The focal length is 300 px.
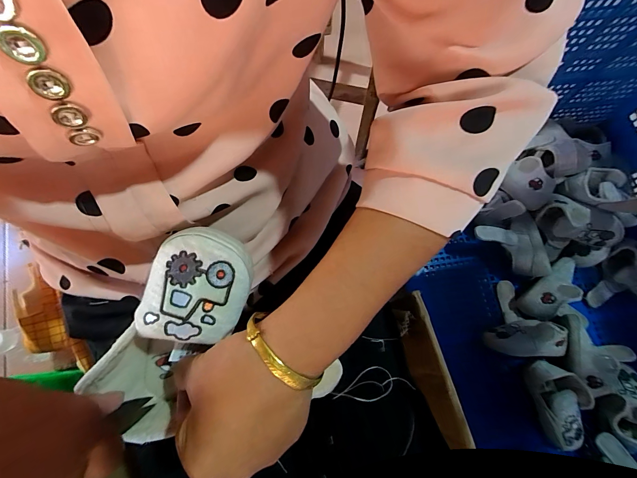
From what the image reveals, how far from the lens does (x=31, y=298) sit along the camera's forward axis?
357 millimetres

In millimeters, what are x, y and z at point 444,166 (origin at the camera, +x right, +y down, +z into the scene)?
(64, -37, 152)

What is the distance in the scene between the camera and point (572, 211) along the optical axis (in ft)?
1.913

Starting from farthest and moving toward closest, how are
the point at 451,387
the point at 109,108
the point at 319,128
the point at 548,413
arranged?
the point at 548,413, the point at 451,387, the point at 319,128, the point at 109,108

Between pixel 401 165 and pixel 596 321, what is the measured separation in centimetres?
73.4

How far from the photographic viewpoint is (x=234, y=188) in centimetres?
23.7

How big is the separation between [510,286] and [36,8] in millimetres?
755

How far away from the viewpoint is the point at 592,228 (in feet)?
1.902

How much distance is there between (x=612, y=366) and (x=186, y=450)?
2.447 feet

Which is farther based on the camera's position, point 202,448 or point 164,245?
point 164,245

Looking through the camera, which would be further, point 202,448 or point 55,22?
point 202,448

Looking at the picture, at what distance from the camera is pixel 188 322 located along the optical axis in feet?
0.622

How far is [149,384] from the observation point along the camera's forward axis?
0.778ft

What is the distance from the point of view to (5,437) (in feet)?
0.412

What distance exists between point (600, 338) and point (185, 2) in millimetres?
858

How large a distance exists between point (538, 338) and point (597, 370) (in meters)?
0.119

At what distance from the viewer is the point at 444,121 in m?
0.154

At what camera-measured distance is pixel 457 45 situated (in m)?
0.147

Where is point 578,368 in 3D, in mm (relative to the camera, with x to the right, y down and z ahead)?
(494, 247, 569)

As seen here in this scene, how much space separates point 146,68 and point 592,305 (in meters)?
0.848

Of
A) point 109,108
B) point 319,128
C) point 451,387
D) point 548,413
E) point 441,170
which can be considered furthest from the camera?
point 548,413

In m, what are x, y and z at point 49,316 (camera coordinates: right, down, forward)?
(-0.325, 0.094, 0.361)

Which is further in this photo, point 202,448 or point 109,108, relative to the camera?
point 202,448
